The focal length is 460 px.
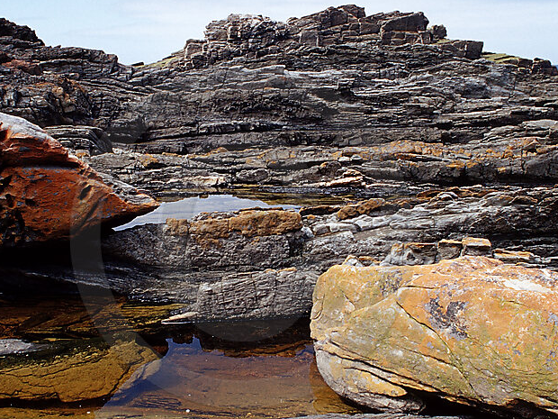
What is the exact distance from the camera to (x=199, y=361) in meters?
6.68

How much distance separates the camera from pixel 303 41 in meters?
34.0

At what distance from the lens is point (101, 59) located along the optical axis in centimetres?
3268

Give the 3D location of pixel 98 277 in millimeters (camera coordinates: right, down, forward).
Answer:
(-3253, 1229, 7980)

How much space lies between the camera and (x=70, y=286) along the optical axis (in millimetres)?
7794

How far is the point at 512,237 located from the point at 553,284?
442 cm

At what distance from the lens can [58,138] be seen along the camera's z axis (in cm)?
2062

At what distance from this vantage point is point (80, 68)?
104 ft

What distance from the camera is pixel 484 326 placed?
4.89m

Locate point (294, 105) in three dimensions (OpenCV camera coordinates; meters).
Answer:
(0.81, -5.86, 26.44)

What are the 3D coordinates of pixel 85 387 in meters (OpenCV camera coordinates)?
(-2.48, 2.27, 5.61)

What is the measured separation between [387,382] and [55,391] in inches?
159

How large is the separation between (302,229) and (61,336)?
478cm

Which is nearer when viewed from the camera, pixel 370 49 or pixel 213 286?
pixel 213 286

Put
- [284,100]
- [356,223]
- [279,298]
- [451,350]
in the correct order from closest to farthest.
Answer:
[451,350], [279,298], [356,223], [284,100]

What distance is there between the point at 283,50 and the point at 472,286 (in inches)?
1228

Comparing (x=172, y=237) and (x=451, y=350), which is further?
(x=172, y=237)

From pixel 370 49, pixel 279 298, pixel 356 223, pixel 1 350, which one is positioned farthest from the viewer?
pixel 370 49

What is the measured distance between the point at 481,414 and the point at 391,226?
4780 mm

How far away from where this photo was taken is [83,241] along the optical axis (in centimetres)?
796

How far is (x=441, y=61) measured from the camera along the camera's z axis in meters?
31.5

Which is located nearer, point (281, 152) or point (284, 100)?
point (281, 152)

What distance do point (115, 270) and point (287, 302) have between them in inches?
126
